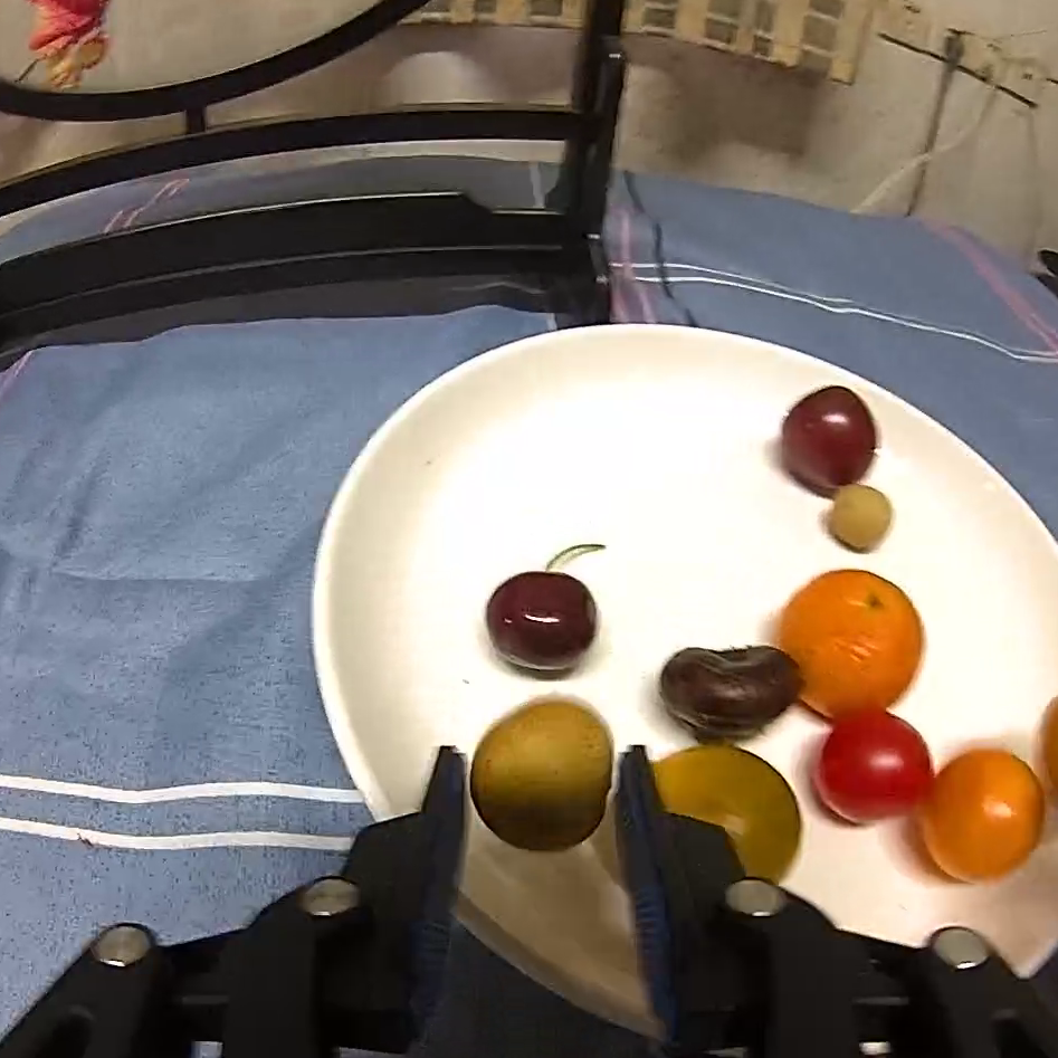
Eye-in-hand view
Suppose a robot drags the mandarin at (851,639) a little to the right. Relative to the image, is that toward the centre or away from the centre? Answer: away from the centre
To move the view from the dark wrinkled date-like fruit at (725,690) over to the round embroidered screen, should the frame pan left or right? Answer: left
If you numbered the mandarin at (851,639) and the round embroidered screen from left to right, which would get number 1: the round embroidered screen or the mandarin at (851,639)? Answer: the round embroidered screen
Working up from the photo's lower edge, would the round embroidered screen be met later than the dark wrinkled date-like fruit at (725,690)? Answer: yes
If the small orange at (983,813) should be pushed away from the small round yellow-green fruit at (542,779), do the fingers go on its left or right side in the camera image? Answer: left
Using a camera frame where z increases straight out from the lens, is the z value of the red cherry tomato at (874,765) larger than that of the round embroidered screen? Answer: no
